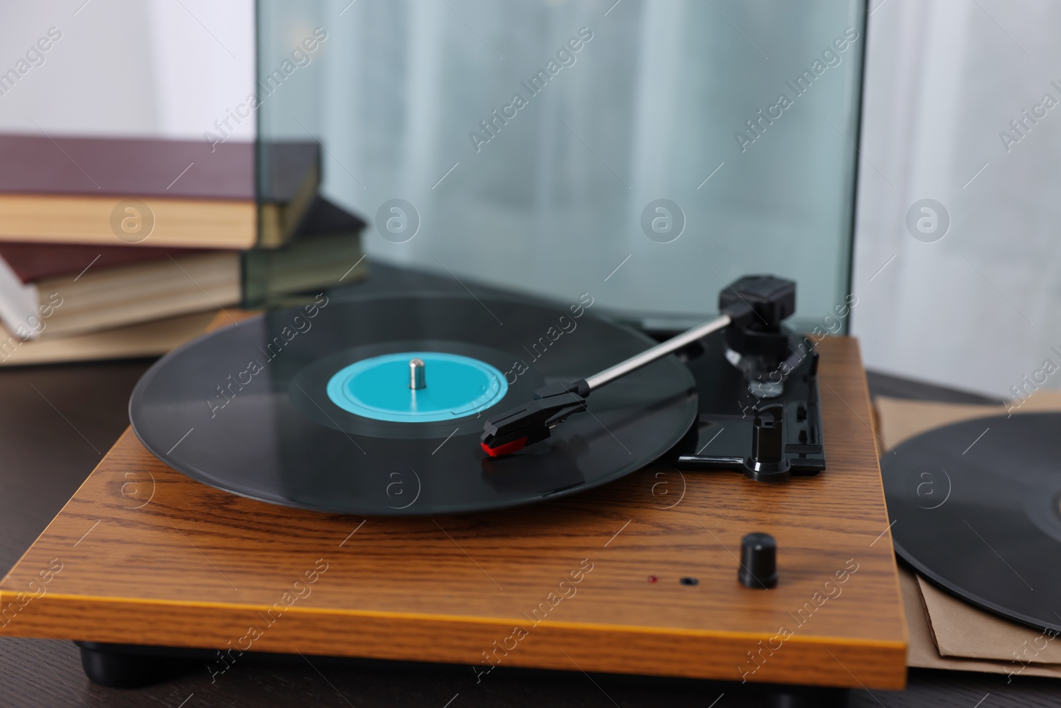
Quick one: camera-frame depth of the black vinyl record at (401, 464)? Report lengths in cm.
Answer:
Looking through the camera, the black vinyl record at (401, 464) is about 73.0 cm away.
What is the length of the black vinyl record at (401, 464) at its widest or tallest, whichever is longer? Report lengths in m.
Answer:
Along its longest axis, the black vinyl record at (401, 464) measures 0.295 m.
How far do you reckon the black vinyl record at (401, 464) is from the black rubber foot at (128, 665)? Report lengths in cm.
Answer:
Taking depth into account, the black vinyl record at (401, 464) and the black rubber foot at (128, 665) are 15.9 cm apart.
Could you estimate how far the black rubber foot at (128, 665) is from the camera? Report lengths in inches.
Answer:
The black rubber foot at (128, 665) sits 28.0 in from the camera.
